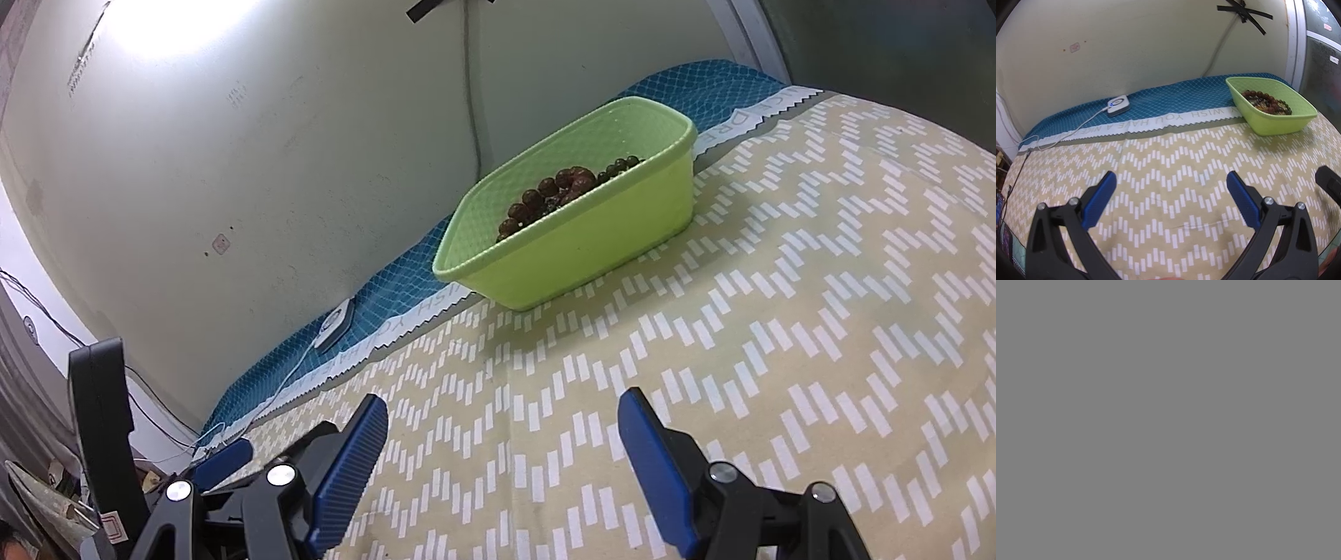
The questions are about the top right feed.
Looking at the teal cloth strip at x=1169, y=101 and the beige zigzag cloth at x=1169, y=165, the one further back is the teal cloth strip.
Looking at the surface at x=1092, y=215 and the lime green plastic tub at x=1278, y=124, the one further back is the lime green plastic tub at x=1278, y=124.
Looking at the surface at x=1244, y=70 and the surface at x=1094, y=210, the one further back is the surface at x=1244, y=70.
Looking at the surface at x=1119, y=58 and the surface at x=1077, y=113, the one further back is the surface at x=1077, y=113.
